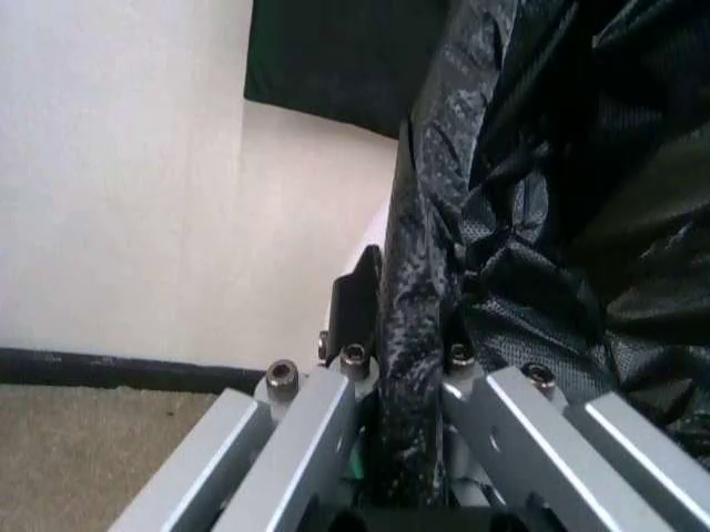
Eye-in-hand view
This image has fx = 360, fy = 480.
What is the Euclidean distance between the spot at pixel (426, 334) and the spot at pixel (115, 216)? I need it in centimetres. Straight line: 42.9 centimeters.
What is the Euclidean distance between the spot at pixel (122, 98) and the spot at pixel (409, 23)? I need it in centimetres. Straight line: 27.6 centimeters.
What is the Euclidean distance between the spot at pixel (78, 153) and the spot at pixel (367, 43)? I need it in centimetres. Straight line: 30.0 centimeters.
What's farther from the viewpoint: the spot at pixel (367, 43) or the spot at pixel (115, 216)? The spot at pixel (115, 216), by depth.
